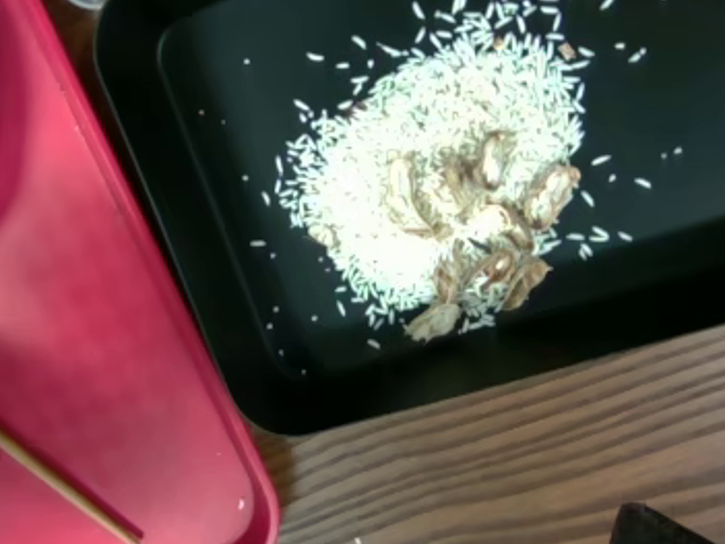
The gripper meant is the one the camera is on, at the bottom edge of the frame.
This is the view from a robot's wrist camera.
distance left right from fingers to the red tray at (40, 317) (mm)?
Answer:
left by 121
What depth would a depth sensor at the camera report for the red tray (mm)?
Answer:
327
